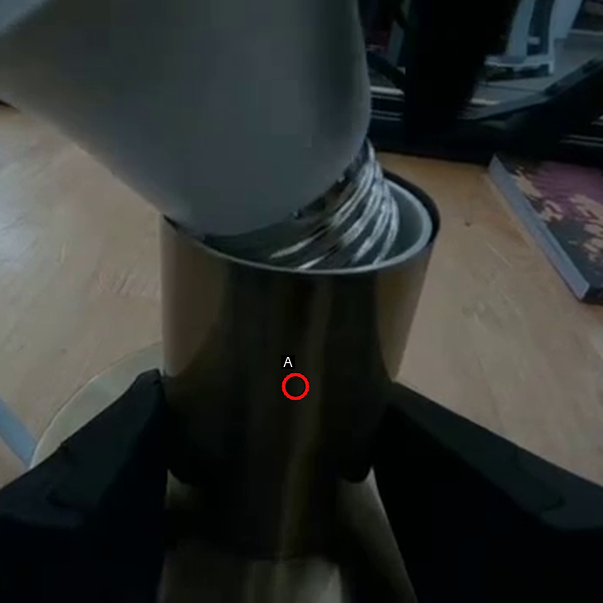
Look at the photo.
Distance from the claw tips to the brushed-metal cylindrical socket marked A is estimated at 0.037m.
